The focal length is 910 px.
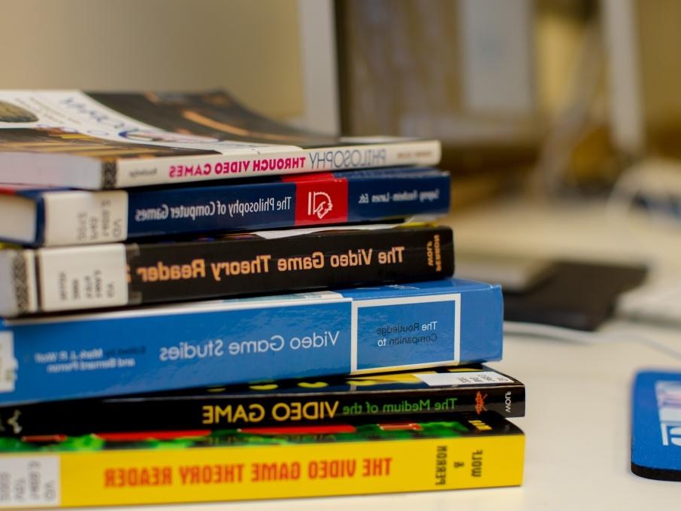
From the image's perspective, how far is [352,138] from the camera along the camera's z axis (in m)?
0.62

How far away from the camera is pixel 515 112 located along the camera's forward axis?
1150mm

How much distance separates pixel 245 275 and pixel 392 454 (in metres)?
0.12

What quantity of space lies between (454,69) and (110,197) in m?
0.60

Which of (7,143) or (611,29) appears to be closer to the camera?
(7,143)

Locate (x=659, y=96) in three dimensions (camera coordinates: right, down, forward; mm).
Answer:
(866, -431, 2466)

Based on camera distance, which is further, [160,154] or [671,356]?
[671,356]

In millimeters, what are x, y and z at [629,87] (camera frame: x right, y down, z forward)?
(493, -287, 1551)

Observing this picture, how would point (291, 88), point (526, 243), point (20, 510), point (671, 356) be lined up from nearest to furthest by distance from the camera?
point (20, 510), point (671, 356), point (291, 88), point (526, 243)

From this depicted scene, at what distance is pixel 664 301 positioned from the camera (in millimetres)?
841

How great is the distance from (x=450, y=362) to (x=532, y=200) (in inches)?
49.6

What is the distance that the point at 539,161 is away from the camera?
4.29 feet

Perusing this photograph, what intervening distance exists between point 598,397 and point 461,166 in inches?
14.8

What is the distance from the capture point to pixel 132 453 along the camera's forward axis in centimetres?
43

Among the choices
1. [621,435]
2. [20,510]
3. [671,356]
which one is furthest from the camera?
[671,356]

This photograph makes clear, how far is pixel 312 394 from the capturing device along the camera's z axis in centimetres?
46

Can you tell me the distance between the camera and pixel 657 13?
2.43 meters

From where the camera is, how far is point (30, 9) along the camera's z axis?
72cm

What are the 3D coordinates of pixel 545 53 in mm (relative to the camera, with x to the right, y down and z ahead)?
(292, -288, 1297)

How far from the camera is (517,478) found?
0.47m

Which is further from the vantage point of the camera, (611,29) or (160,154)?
(611,29)

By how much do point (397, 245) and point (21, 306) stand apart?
0.69 feet

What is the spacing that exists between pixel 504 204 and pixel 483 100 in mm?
646
